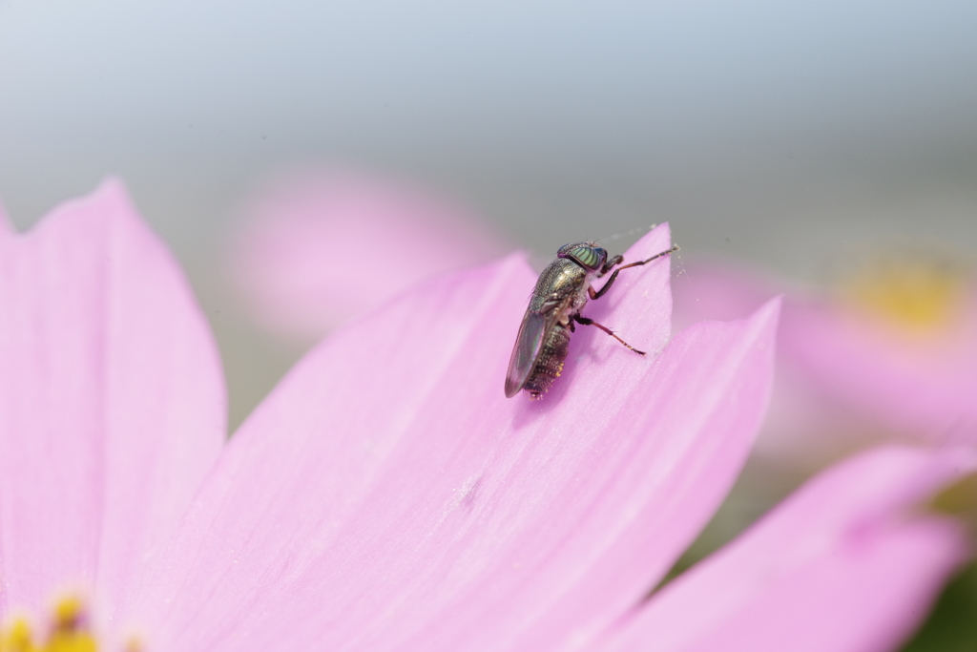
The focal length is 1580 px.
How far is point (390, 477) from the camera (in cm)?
6.9
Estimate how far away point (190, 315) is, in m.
0.076
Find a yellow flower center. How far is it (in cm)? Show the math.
Location: (910, 291)
Edges: (842, 287), (966, 294)
Span in the image = √((966 - 842)² + (294 - 287)²) = 124 px
True span ≈ 1.1 cm
Depth = focal length · true span / span in the image = 1580 · 1.1 / 124 = 14.0 cm
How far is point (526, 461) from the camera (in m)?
0.064
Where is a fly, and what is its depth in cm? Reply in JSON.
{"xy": [560, 315], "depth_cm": 7.7}
